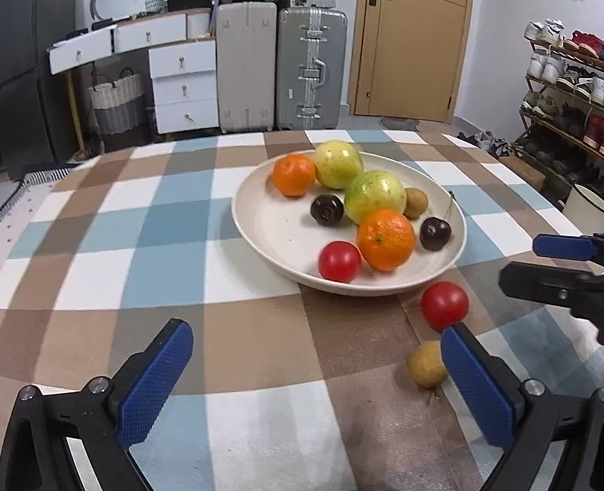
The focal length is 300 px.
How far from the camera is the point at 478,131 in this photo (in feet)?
5.99

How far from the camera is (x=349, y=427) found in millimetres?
130

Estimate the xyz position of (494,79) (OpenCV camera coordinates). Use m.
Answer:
(1.358, -1.174, 1.532)

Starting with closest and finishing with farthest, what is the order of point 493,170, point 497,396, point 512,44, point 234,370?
1. point 497,396
2. point 234,370
3. point 493,170
4. point 512,44

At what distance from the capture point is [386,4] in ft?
4.70

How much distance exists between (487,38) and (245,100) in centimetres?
181.2

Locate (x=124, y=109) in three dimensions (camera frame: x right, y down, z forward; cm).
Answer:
(-95.7, -70.8, 125.3)

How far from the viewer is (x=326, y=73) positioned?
130.5 cm

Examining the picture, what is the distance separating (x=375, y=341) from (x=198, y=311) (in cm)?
11.4

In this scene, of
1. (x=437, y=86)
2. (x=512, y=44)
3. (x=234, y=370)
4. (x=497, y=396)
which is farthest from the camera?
(x=437, y=86)

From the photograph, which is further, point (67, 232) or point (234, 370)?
point (67, 232)

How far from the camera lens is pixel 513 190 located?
0.34 meters

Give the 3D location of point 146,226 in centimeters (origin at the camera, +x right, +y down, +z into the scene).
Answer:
(-14.3, -1.7, 24.6)

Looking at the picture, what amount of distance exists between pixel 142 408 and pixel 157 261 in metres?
0.17

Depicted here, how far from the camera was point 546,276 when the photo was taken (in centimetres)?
10.7

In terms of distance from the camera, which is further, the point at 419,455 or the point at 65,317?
the point at 65,317

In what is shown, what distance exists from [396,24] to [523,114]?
1053 millimetres

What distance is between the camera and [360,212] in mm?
220

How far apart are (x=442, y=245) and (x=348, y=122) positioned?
1844mm

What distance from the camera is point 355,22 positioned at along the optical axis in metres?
1.52

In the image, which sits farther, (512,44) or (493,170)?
(512,44)

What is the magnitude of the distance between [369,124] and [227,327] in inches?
76.97

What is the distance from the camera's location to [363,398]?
0.14 metres
